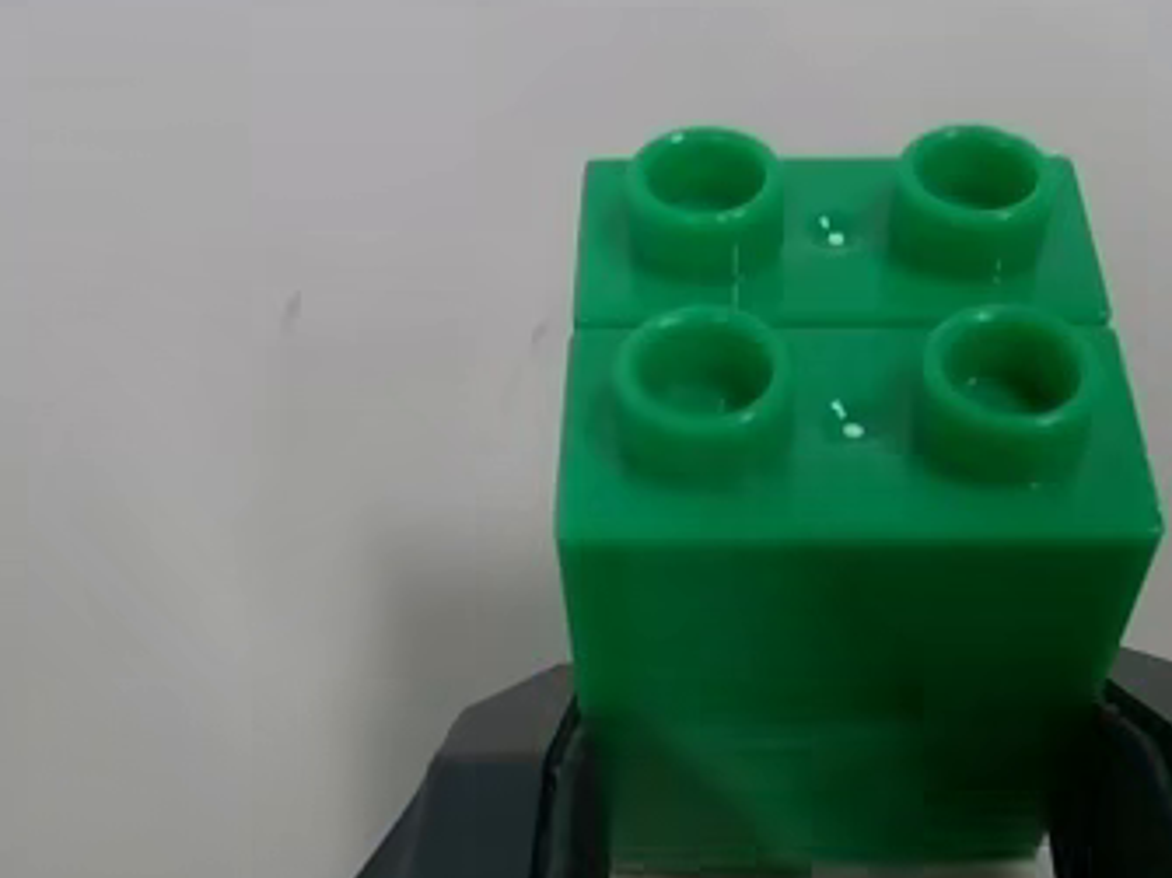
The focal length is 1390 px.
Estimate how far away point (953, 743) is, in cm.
8.9
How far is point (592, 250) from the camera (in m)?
0.092
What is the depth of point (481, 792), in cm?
7.8
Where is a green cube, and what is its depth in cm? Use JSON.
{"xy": [841, 519], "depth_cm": 7.7}
